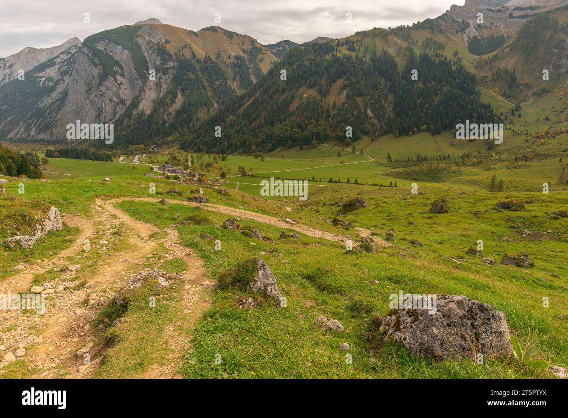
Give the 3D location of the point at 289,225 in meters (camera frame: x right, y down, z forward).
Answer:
(0.95, 2.67, 41.69)

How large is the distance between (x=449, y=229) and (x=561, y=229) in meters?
20.1

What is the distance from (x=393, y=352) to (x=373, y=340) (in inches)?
44.3

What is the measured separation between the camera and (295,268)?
17.7 m

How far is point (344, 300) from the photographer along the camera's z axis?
45.0 feet

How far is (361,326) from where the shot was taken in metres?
11.3

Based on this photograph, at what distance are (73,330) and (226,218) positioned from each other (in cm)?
2379

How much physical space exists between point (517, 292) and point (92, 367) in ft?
79.9

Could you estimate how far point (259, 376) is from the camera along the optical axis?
24.6 feet

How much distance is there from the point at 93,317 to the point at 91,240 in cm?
1161

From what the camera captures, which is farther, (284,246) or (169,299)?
(284,246)

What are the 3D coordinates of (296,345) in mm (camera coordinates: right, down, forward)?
(458, 4861, 9211)

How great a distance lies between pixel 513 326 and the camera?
11.0 m

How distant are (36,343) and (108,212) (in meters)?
22.4

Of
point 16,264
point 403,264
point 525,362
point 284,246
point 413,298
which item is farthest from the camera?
point 284,246

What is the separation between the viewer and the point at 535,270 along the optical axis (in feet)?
109

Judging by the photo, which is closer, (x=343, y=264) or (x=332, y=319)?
(x=332, y=319)

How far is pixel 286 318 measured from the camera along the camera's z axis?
11.2 metres

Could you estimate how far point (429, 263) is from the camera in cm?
2422

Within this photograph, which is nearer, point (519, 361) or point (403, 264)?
point (519, 361)

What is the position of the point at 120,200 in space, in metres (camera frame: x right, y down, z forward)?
(-21.82, -1.11, 34.56)
